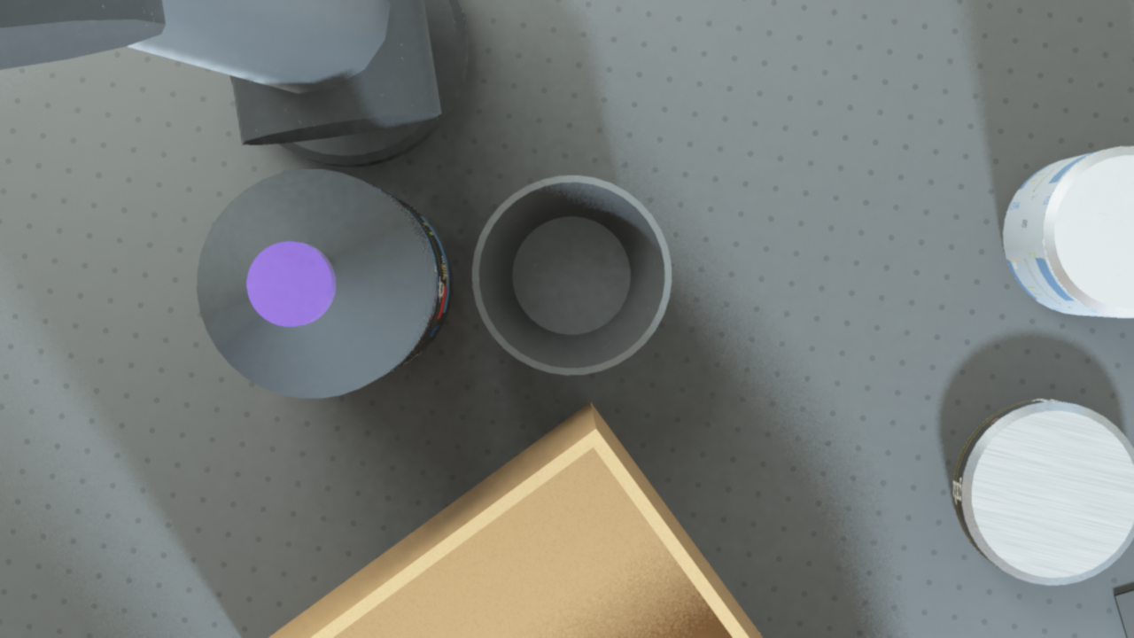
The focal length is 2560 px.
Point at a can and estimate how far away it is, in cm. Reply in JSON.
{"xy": [1046, 491], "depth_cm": 117.7}
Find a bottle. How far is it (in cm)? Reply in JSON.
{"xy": [322, 283], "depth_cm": 89.9}
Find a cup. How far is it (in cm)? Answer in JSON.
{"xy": [571, 275], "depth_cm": 120.6}
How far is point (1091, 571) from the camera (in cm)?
117.9
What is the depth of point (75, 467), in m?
1.211
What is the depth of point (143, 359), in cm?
121.1
